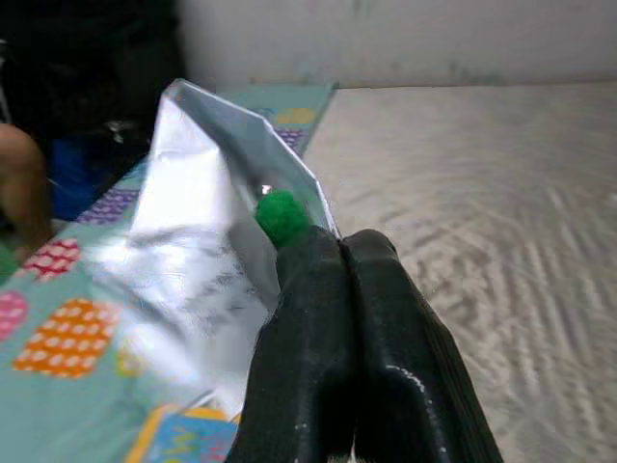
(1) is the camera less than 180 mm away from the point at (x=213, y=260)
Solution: yes
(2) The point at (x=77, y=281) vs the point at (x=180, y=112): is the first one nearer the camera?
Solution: no
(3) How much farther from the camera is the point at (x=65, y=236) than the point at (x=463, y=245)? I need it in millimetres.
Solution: 150
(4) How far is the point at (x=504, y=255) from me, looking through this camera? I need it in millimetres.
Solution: 638
